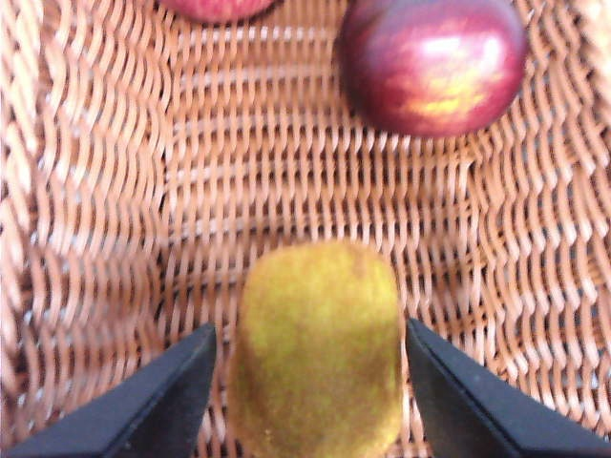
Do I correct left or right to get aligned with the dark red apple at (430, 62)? Right
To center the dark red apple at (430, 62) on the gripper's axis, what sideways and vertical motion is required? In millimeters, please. 37 millimeters to the right / 72 millimeters up
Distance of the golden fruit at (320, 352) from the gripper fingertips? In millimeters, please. 7 millimeters
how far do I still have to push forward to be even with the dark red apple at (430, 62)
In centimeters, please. 4.6 centimeters
